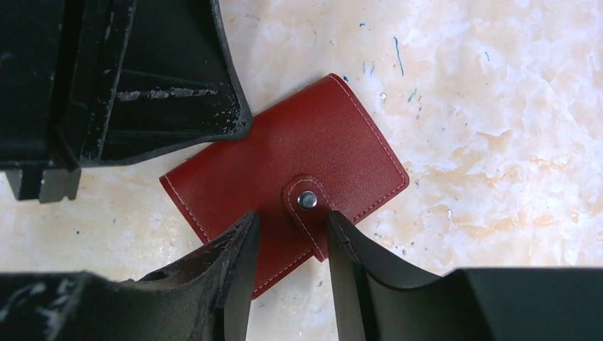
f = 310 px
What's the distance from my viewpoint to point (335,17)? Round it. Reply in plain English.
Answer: The camera is separated from point (335,17) by 18 cm.
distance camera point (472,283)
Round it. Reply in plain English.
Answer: The camera sees point (472,283) at a depth of 3 cm.
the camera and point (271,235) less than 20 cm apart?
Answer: Yes.
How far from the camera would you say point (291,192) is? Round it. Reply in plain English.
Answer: The camera is separated from point (291,192) by 15 cm.
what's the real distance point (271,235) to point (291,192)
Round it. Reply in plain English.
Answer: The distance of point (271,235) from point (291,192) is about 2 cm.
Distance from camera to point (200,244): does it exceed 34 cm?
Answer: No.
